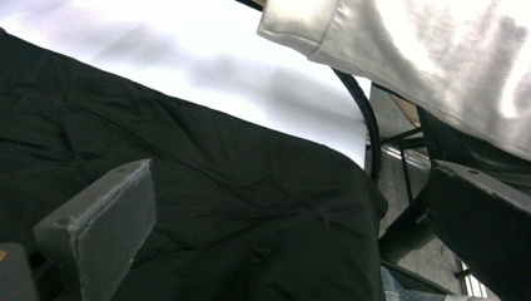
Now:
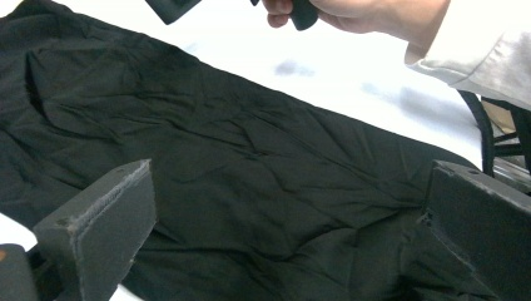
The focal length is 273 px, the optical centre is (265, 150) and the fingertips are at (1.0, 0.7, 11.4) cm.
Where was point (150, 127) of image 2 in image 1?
out of view
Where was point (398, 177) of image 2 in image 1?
[264, 180]
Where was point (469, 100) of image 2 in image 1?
[348, 85]
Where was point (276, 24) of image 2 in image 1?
out of view
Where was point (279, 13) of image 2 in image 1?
out of view
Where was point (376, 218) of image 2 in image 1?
[227, 234]
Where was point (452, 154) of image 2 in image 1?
[335, 152]
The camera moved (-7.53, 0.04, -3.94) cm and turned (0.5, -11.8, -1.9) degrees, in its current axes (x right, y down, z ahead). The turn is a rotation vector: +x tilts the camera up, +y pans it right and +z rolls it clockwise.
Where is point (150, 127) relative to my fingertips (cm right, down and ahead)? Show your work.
In image 1: out of view, so can't triangulate
Depth ~ 21.8 cm
Right of the camera = (x - centre x) * depth / focal length = (150 - 265) * 21.8 / 273 = -9.2 cm
Down from the camera = (y - centre y) * depth / focal length = (127 - 150) * 21.8 / 273 = -1.8 cm
From the fingertips = (right, down, depth) - fingertips = (-9.2, -1.8, 21.8) - (1.0, 0.7, 11.4) = (-10.2, -2.5, 10.4) cm
Is that point where the fingertips would close? no
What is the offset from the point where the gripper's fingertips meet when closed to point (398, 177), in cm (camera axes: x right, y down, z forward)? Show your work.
In image 1: (264, 180)
Lens distortion: small
Corrected for the turn = (264, 180) rotated by (-0.5, 11.8, 1.9) degrees = (320, 184)
Shift in x = 320 - 398 = -78 px
Pixels from centre = 320 - 265 = 55 px
Depth = (focal length * move right - pixels from centre * move ahead) / shift = (273 * (-7.53) - 55 * (-3.94)) / (-78) = (-2055.69 - (-216.7)) / (-78) = -1838.99 / (-78) = 23.6 cm
Right of the camera = (x - centre x) * depth / focal length = (398 - 265) * 23.6 / 273 = 11.5 cm
Down from the camera = (y - centre y) * depth / focal length = (177 - 150) * 23.6 / 273 = 2.3 cm
From the fingertips = (right, down, depth) - fingertips = (11.5, 2.3, 23.6) - (1.0, 0.7, 11.4) = (10.5, 1.6, 12.2) cm
Is that point where the fingertips would close? no
